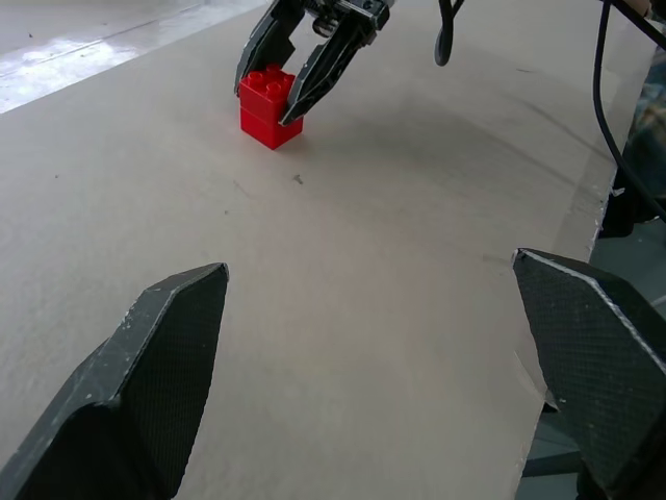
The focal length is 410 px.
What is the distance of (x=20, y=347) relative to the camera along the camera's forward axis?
159mm

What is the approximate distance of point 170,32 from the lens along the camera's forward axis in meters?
0.33

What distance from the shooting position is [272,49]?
0.26m

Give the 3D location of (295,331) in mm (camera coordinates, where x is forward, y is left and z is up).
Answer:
(185, 17, -36)

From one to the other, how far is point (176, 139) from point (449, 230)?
17.4 centimetres

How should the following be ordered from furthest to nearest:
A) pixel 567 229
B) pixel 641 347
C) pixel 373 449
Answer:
pixel 567 229, pixel 373 449, pixel 641 347

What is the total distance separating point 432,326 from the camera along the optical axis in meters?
0.20

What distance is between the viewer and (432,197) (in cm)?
25.7

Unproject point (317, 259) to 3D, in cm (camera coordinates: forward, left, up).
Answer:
(21.3, 0.8, -0.4)

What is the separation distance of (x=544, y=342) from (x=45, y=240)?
0.21 metres

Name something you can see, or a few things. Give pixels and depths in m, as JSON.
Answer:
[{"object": "red cube", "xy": [269, 103], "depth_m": 0.247}]

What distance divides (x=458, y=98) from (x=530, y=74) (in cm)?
10.3

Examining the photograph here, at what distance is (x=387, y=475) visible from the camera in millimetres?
153

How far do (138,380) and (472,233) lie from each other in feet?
0.71

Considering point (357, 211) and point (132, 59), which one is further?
point (132, 59)

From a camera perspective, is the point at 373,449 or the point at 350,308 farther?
the point at 350,308

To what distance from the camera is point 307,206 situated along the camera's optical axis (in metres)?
0.23

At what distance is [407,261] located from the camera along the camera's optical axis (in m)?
0.22
